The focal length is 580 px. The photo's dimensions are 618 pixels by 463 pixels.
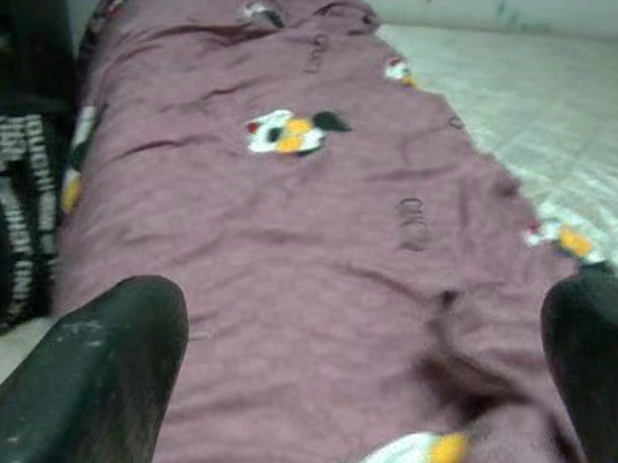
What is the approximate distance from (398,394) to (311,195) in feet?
0.863

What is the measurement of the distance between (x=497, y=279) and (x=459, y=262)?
1.46 inches

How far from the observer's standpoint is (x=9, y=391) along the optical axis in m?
0.063

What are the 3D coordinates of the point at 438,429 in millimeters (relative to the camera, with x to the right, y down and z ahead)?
(76, 116, 328)

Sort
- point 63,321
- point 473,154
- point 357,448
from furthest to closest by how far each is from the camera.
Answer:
point 473,154 → point 357,448 → point 63,321

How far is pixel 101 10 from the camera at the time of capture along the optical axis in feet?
3.749

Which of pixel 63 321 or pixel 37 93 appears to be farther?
pixel 37 93

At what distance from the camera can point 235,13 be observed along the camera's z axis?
99.5 cm

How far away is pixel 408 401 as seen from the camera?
0.346 metres

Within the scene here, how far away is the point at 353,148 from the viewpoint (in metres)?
0.672

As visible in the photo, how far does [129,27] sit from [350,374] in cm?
76.0

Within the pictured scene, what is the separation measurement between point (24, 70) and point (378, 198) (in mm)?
660

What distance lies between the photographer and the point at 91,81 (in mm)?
896

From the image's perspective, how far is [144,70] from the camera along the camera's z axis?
81.4 centimetres

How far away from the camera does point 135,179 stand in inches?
22.97

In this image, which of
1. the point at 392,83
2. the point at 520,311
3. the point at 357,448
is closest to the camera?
the point at 357,448

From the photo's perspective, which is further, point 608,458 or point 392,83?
point 392,83

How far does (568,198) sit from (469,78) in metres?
0.433

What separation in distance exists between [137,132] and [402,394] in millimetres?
457

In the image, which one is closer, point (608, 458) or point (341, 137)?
point (608, 458)

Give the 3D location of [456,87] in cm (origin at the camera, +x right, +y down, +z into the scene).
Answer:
(25.0, -24.2, 98.3)

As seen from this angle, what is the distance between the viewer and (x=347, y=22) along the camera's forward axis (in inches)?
42.64

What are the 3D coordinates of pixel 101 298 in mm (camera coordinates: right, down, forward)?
(-31, 10, 86)
